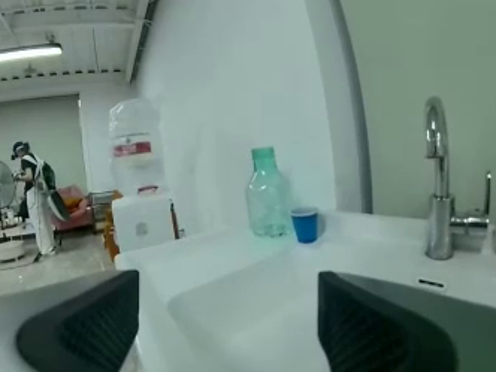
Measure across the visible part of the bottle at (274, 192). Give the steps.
Physical span ≈ 11.6 cm
Endpoints: (247, 192), (290, 192)
Apparent span = 290 − 247 = 43 px
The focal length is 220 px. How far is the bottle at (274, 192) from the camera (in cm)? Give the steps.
Depth = focal length × physical span ÷ apparent span = 220 × 11.6 ÷ 43 = 59.3 cm
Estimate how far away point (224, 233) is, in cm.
62.9
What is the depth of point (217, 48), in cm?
103.6
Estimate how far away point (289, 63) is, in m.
0.63
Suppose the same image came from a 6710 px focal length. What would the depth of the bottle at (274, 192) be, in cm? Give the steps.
Depth = focal length × physical span ÷ apparent span = 6710 × 11.6 ÷ 43 = 1810.1 cm
